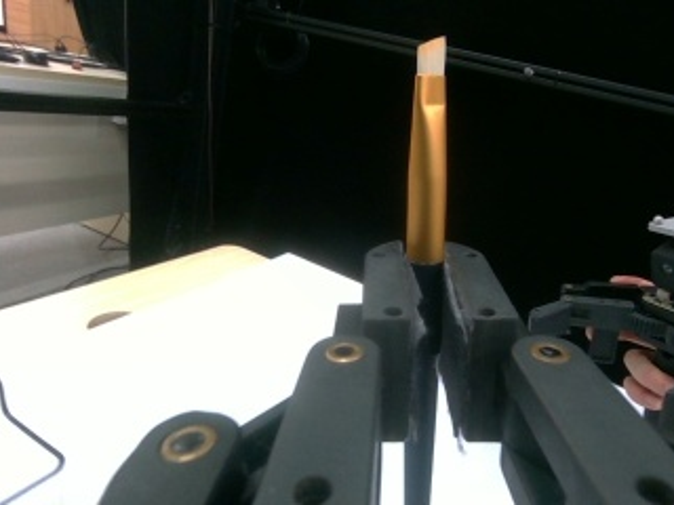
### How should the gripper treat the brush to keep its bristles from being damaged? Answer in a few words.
Grip the handle, not the bristles.

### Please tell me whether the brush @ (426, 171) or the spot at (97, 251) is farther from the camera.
The spot at (97, 251)

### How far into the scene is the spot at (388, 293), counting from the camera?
8.6 centimeters

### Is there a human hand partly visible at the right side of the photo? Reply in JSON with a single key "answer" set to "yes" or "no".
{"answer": "yes"}

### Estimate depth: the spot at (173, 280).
56.0 centimeters

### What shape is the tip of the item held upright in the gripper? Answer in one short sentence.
The tip is flat and cut at a slant.

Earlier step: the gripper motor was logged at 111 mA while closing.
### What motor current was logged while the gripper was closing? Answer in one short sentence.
The logged motor current was 111 mA.

